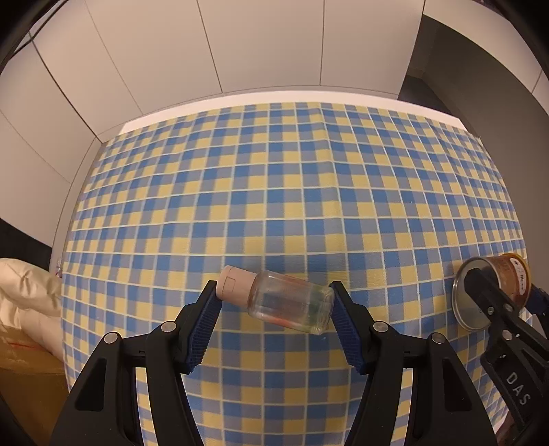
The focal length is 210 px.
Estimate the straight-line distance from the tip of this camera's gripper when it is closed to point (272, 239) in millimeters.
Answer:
37

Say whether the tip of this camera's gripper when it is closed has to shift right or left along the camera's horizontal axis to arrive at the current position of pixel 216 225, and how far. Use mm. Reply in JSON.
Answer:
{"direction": "left", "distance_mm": 44}

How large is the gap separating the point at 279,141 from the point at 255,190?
60 mm

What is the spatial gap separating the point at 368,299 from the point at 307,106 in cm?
20.7

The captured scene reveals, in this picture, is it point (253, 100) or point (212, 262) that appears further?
point (253, 100)

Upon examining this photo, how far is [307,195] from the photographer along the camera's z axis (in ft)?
0.540

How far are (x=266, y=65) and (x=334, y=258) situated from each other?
949mm

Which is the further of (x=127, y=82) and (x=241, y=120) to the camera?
(x=127, y=82)

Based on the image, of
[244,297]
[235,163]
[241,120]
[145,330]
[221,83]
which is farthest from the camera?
[221,83]

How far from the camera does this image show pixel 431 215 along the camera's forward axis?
152 millimetres

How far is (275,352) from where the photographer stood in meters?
0.124

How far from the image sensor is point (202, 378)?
118mm

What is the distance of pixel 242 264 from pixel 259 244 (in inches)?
0.76

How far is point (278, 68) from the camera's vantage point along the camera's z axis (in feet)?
2.398

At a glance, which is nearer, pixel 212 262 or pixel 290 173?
pixel 212 262

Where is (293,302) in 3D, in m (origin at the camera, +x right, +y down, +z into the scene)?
(0.009, 0.033, 0.097)

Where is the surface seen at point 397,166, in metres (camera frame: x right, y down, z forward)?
(0.120, -0.065, 0.172)

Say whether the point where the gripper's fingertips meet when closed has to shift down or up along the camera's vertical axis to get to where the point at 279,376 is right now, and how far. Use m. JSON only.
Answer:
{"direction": "down", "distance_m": 0.060}

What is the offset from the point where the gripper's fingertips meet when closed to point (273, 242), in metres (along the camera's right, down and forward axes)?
(0.001, -0.028, 0.022)

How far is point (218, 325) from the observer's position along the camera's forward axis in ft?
0.435

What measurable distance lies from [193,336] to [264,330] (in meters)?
0.070

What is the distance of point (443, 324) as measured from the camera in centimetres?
11.7

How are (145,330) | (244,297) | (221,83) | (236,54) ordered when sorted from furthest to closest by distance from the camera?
1. (221,83)
2. (236,54)
3. (145,330)
4. (244,297)

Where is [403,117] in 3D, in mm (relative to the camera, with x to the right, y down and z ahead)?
(163, -146, 200)

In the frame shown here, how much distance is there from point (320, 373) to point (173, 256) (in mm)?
139

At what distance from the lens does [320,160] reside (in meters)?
0.177

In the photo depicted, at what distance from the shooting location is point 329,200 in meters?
0.162
